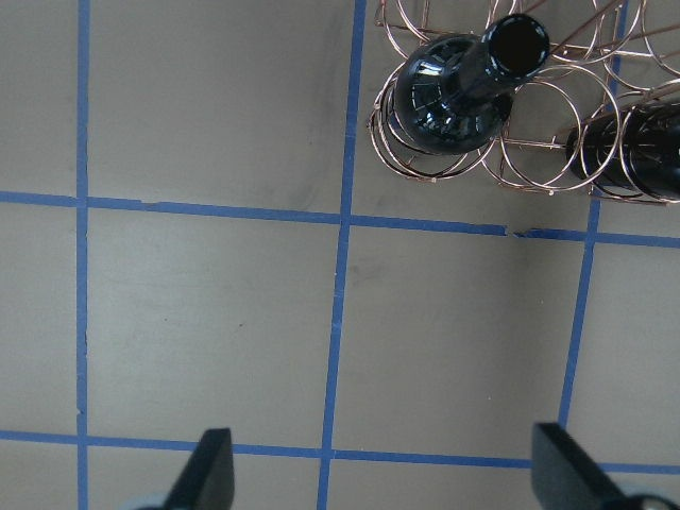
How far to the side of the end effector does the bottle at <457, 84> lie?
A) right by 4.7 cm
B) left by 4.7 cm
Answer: A
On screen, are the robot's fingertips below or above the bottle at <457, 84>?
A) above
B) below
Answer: B
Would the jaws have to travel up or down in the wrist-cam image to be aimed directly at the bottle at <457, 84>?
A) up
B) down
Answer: A
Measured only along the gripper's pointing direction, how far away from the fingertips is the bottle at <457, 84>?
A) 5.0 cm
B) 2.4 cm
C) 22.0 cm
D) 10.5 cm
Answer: D
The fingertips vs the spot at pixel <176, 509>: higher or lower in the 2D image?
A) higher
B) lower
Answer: A
